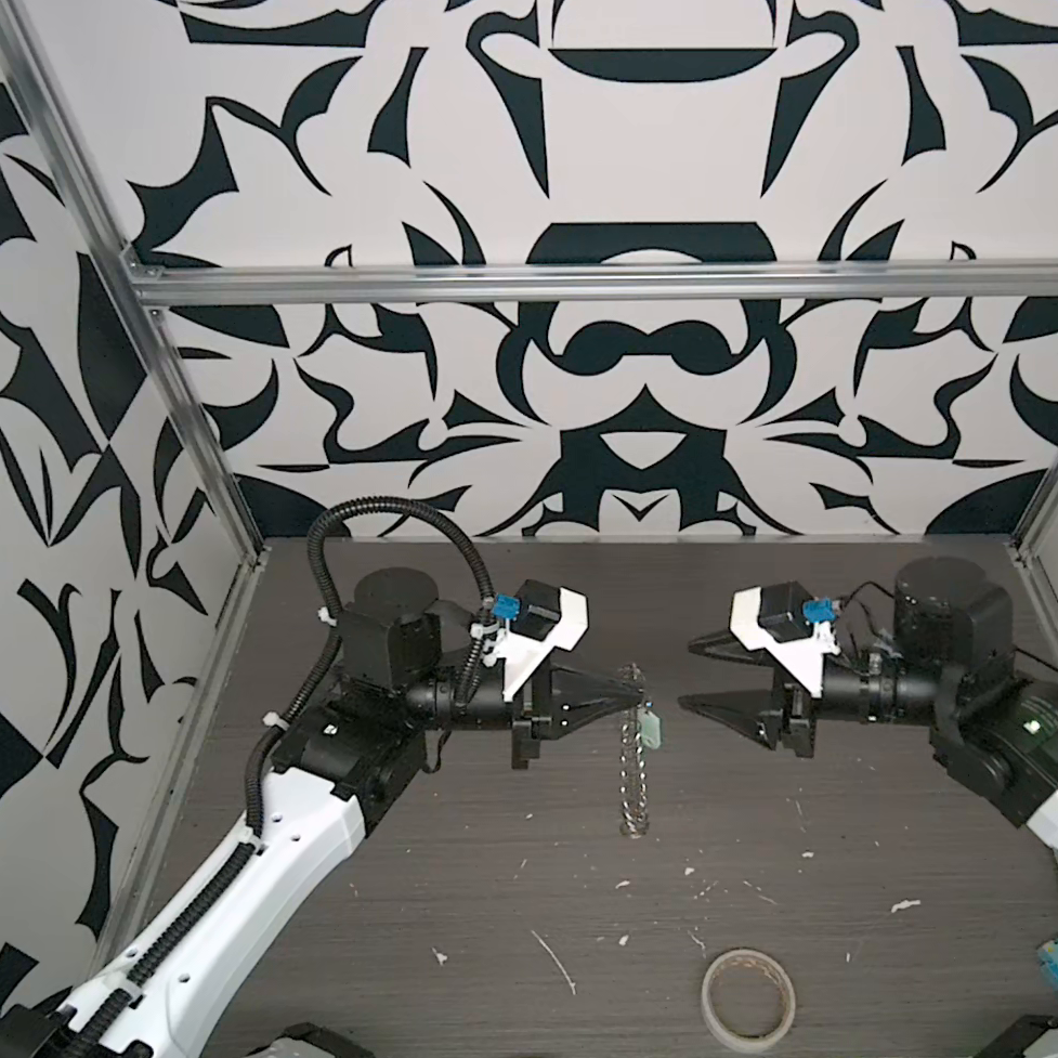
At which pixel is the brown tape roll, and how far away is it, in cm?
(719, 1031), 79.2 cm
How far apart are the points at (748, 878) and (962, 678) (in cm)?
46.7
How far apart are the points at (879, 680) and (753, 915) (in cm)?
42.2
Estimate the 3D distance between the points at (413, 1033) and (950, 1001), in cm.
53.9
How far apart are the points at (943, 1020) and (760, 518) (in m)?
0.714
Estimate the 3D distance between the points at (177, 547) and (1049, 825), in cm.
103.9
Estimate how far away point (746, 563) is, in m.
1.252
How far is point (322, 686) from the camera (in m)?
0.580
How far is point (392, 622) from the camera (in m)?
0.538
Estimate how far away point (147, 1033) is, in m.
0.405
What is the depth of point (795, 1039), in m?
0.802
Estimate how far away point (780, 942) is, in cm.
86.9
